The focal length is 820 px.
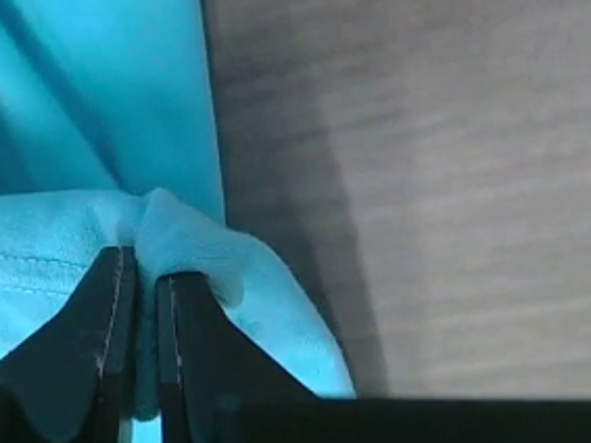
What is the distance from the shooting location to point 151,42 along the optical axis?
0.171m

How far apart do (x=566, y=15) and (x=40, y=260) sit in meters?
0.110

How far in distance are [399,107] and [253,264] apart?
5.3 cm

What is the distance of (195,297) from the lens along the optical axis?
11.7cm

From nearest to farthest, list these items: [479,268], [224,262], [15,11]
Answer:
[224,262], [15,11], [479,268]

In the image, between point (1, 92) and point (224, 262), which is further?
point (1, 92)

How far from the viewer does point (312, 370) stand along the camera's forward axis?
0.183 metres

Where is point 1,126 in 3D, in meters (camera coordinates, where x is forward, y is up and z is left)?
(0.178, 0.022, 0.067)

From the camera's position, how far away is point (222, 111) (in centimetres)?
18.4

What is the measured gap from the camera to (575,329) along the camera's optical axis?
19.7cm

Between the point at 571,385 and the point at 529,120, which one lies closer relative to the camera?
the point at 529,120

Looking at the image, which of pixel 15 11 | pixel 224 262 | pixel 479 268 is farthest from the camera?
pixel 479 268

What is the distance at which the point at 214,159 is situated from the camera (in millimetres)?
182

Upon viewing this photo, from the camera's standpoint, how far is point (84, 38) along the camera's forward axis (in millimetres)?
171

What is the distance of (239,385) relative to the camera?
0.087 m

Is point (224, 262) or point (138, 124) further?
point (138, 124)

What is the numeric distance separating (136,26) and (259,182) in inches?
1.83

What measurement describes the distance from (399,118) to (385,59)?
0.013 m

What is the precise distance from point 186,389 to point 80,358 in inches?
0.56

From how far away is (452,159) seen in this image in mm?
181

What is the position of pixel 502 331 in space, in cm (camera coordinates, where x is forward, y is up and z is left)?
(20.0, -2.5, -4.7)

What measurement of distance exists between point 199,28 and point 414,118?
0.049 meters

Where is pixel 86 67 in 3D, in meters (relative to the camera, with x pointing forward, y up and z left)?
(0.173, 0.034, 0.046)
